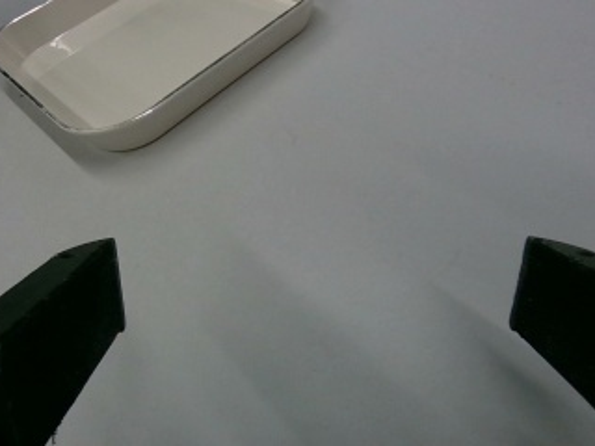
What's the depth to the tray at pixel (x=192, y=88)?
16.9 cm.
What's the depth to point (x=525, y=236)?
12.6 cm.
What's the depth to point (x=166, y=223)?
14.8 cm.
What's the depth to point (x=266, y=275)?
13.0 cm.
What's the depth to point (x=62, y=101)?
20.2 cm.
What's the depth to point (x=361, y=287)?
12.4 cm.
